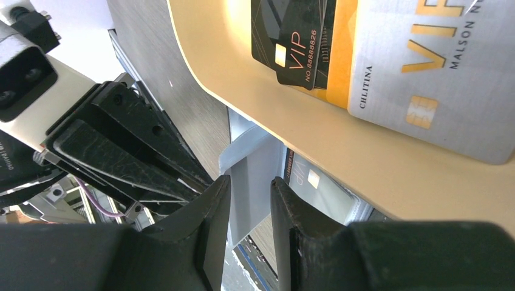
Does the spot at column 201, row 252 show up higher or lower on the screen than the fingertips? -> Lower
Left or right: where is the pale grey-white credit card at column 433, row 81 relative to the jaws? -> Right
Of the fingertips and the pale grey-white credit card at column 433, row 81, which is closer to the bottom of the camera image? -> The fingertips
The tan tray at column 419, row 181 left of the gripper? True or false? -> False
